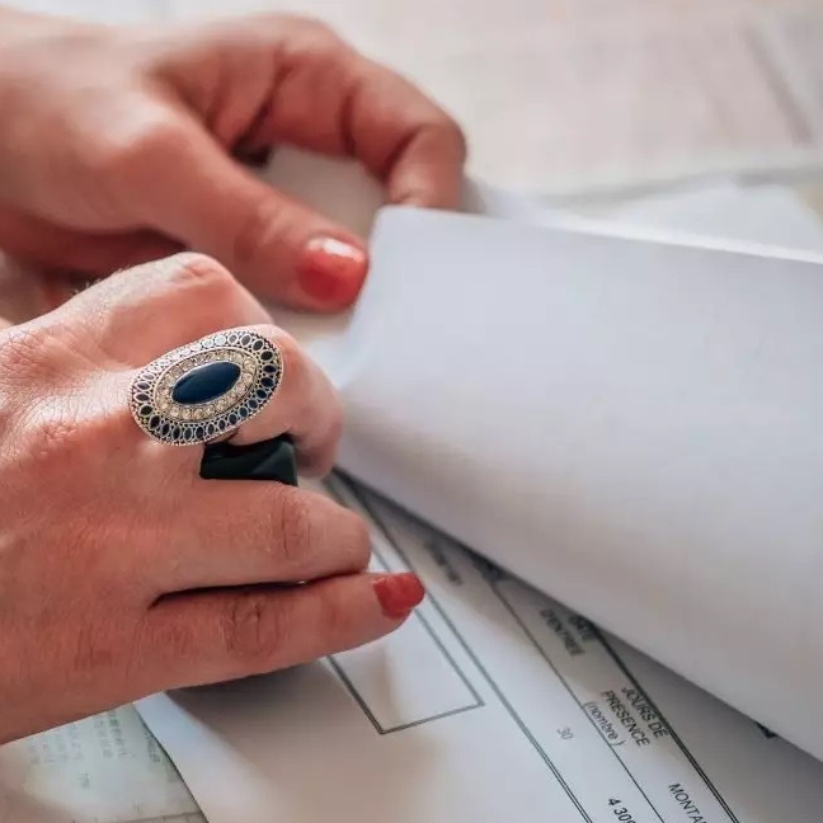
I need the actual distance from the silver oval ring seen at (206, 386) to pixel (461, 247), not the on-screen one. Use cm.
About 7.9 centimetres.
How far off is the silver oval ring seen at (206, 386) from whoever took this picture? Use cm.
About 64.0 centimetres.
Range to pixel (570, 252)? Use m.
About 0.670 metres.
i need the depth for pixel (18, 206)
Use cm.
About 73.9 centimetres.
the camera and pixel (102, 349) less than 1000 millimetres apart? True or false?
True.
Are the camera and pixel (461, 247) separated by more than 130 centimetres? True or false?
False.
